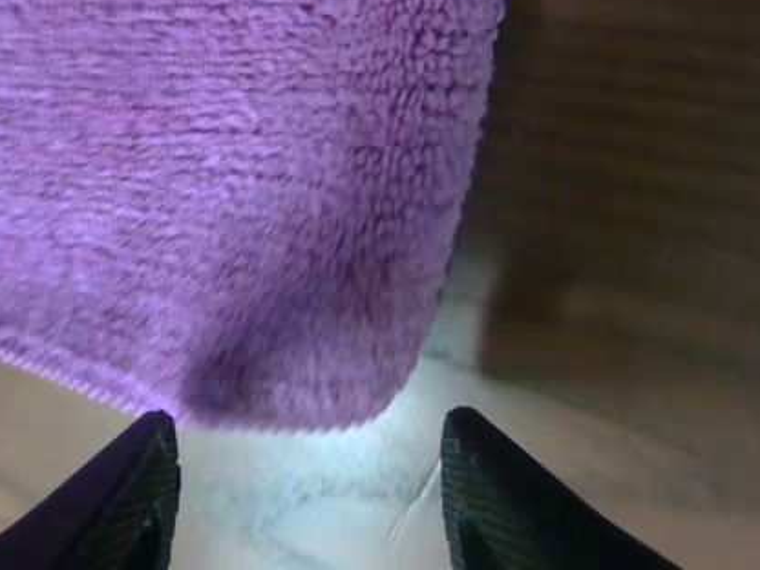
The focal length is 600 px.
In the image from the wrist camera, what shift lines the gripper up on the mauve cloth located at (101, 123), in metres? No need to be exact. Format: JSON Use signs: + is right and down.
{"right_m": -0.04, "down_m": -0.04}
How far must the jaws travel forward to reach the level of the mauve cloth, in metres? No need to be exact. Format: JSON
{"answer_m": 0.04}
